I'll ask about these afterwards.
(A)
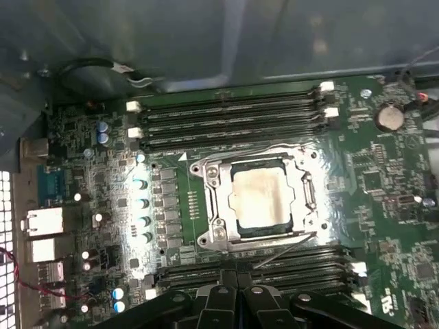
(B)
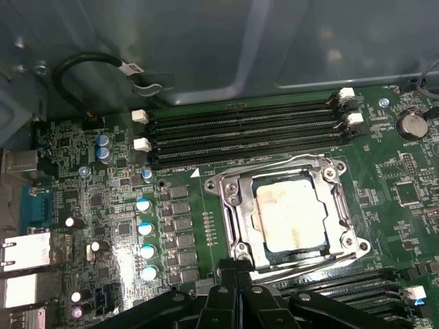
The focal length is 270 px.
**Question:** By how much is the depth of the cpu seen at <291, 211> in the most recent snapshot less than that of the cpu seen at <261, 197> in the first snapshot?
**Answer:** 2.9 centimeters

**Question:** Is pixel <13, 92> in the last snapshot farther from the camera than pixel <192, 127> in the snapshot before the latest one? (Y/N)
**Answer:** N

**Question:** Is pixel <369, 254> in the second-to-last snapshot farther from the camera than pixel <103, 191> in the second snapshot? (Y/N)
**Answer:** Y

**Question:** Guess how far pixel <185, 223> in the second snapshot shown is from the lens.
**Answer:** Approx. 17.1 centimeters

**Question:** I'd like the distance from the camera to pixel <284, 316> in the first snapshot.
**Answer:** Approx. 9.2 centimeters

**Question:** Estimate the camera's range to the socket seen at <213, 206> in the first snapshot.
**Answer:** Approx. 20.8 centimeters

